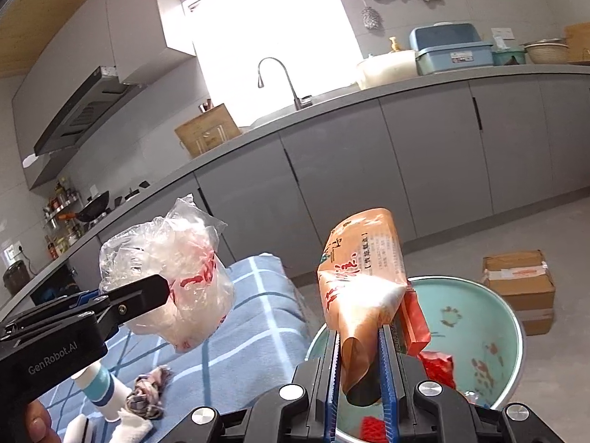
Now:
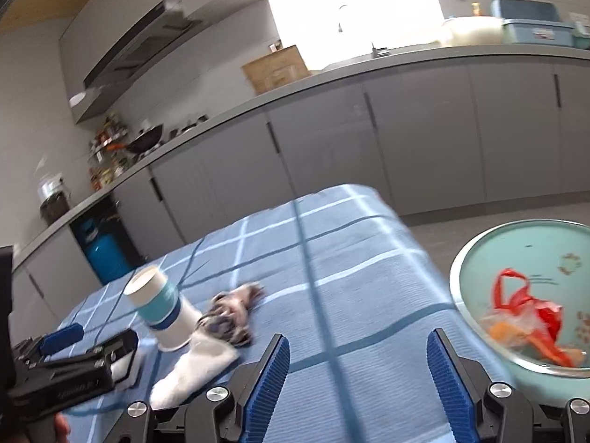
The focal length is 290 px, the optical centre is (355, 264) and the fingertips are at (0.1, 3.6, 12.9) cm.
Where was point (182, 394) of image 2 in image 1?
out of view
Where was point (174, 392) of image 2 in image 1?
out of view
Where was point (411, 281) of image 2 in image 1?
[271, 362]
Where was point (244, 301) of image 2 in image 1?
[157, 382]
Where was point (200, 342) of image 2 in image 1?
[124, 417]
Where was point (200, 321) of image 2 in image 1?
[127, 398]
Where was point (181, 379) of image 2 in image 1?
out of view
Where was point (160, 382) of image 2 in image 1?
out of view
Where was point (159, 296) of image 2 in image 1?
[96, 379]
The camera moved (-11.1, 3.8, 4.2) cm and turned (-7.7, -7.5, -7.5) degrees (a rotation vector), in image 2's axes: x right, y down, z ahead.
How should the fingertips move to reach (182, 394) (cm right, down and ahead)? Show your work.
Same point in image 1: out of view, so can't triangulate
Estimated depth ≈ 20.2 cm
Right of the camera ≈ -15.2 cm
Down from the camera ≈ 11.5 cm
From the fingertips = (right, down, depth) − fingertips = (-15.2, 11.5, 20.2) − (0.1, 3.6, 12.9) = (-15.3, 7.9, 7.3) cm
Would closing now pinch that exact spot? no
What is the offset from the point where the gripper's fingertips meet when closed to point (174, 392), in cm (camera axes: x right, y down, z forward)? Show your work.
Same point in image 1: out of view, so can't triangulate
Estimated depth ≈ 20.0 cm
Right of the camera ≈ -15.9 cm
Down from the camera ≈ 11.3 cm
From the fingertips = (right, down, depth) − fingertips = (-15.9, 11.3, 20.0) − (0.1, 3.6, 12.9) = (-16.0, 7.7, 7.1) cm
Would closing now pinch that exact spot? no
